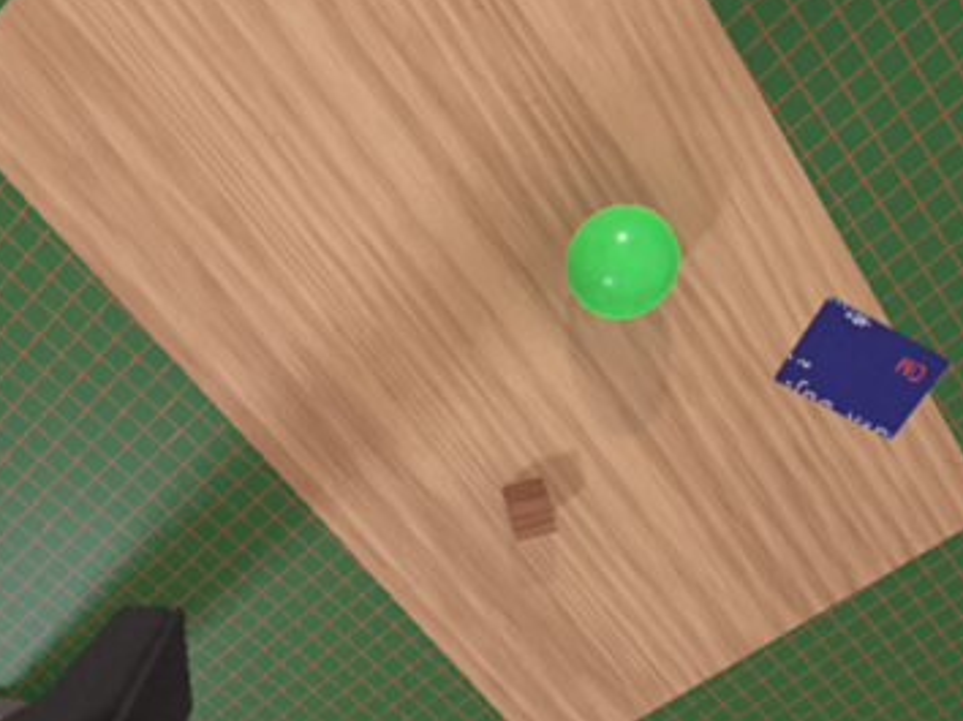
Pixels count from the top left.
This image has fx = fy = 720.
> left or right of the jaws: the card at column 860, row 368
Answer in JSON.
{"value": "right"}
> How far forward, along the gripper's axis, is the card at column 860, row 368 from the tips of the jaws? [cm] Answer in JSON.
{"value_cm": 33.4}
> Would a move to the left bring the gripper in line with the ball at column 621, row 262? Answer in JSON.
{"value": false}
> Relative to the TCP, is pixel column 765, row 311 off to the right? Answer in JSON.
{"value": true}
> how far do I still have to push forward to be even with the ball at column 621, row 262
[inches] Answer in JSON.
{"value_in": 11.1}
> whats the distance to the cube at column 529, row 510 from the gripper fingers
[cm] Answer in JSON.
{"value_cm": 33.9}
